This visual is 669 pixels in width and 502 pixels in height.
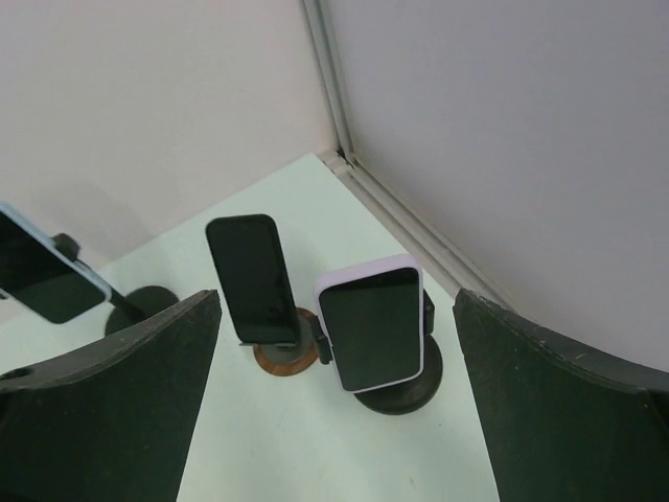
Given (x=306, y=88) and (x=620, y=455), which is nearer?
(x=620, y=455)

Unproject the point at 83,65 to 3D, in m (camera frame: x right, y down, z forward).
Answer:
(-0.306, -0.225, 0.483)

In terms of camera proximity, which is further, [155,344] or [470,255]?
[470,255]

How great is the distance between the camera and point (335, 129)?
0.732m

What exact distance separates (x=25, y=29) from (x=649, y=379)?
598mm

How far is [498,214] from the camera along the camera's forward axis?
1.508 ft

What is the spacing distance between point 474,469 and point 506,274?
0.230m

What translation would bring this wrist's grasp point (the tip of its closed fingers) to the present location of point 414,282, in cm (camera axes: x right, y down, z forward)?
(5.1, 0.2, 12.2)

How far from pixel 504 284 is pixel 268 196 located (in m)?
0.396

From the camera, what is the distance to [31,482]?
2.53 inches

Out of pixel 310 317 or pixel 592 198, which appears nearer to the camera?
pixel 592 198

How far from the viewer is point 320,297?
0.264m

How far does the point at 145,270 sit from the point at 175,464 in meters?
0.594

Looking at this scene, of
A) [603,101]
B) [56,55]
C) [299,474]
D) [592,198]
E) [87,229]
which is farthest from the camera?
[87,229]

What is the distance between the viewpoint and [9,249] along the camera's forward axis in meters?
0.371

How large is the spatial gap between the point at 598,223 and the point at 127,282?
0.629 m

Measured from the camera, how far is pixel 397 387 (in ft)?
1.459

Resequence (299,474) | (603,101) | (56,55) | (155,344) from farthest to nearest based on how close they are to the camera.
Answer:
(56,55)
(299,474)
(603,101)
(155,344)

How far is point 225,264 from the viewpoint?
417mm

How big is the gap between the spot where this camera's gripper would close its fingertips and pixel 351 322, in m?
0.141

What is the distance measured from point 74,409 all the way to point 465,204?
493 millimetres

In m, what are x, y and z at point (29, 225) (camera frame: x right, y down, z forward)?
(-0.289, -0.027, 0.377)

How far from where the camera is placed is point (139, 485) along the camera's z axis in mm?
92

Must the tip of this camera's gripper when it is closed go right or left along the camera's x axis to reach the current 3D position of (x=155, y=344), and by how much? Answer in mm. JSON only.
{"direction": "left", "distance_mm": 44}

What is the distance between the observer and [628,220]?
0.310 metres

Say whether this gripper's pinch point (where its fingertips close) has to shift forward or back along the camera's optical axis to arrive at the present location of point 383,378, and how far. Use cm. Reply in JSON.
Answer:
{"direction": "forward", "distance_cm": 20.0}

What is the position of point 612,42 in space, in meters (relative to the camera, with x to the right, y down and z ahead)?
(0.171, -0.133, 0.253)
